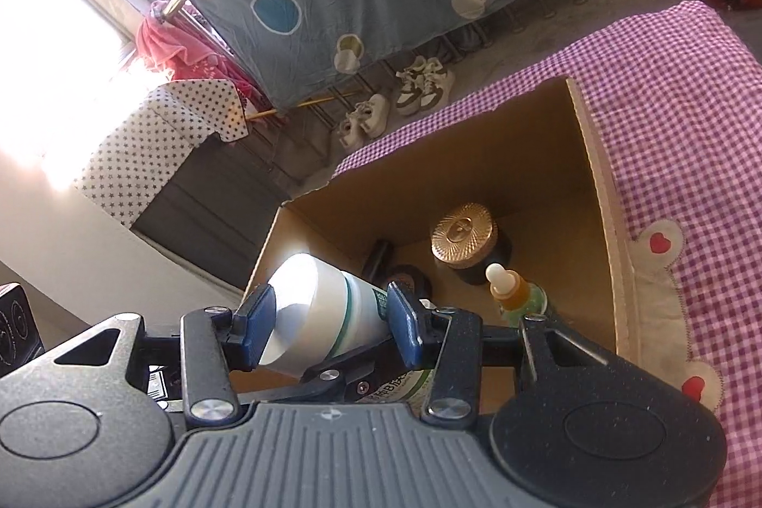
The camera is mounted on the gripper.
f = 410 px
Does the gold lid stretch wider than 3.9 cm? Return JSON.
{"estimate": true}
Please report the distance between the lens and the dropper bottle. (in cm) Return JSON.
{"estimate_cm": 20.5}
